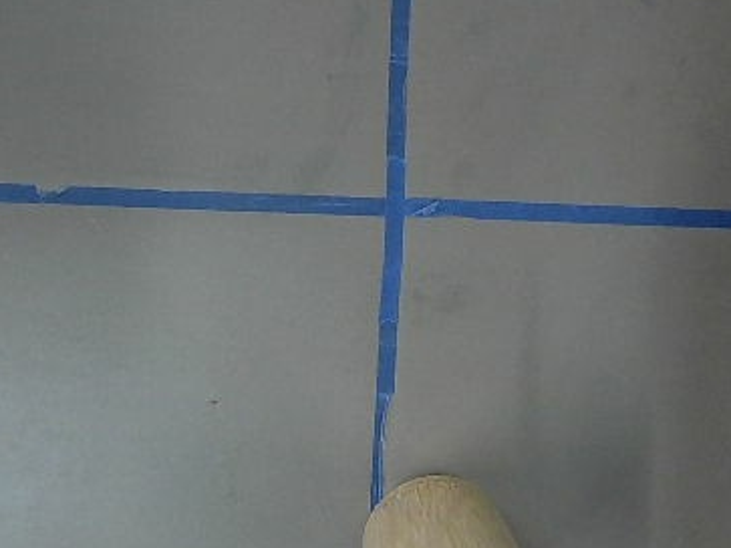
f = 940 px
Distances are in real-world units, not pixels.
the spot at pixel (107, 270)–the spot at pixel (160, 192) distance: 2.0 inches
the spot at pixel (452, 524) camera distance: 17.3 inches
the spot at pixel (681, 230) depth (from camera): 19.9 inches
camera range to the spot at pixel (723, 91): 19.6 inches
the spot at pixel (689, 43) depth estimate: 19.5 inches
